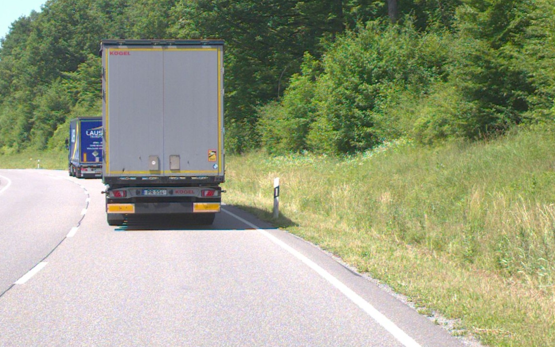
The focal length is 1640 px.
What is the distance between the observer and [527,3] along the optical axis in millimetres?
48937

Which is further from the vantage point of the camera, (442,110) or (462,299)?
(442,110)

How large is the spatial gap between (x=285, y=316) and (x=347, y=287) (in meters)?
3.40

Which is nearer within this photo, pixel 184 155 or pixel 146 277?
pixel 146 277

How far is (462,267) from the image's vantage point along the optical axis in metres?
23.0

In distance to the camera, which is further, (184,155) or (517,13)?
(517,13)

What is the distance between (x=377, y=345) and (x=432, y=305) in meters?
3.57

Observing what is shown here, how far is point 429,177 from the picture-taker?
44.3m

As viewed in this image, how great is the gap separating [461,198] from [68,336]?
72.9ft

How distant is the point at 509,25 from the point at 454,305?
3283cm

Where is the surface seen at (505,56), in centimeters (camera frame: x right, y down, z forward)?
(659, -335, 4750)

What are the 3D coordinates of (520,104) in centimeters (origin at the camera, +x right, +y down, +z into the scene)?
(708, -200, 4799)

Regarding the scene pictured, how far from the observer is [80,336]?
46.9ft

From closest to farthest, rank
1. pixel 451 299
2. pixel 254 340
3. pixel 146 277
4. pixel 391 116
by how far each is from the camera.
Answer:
pixel 254 340 < pixel 451 299 < pixel 146 277 < pixel 391 116

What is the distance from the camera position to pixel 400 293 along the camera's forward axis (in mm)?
18714

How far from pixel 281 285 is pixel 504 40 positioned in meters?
30.1

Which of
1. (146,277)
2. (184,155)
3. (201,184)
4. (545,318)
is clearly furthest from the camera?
(201,184)

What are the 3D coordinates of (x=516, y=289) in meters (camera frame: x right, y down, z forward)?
(2.93, 1.41, 20.08)

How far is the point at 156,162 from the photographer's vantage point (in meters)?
33.3

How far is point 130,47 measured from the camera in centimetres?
3330

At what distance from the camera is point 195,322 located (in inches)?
604

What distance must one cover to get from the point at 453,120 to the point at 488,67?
8126 millimetres

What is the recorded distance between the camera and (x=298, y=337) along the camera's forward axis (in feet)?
46.5
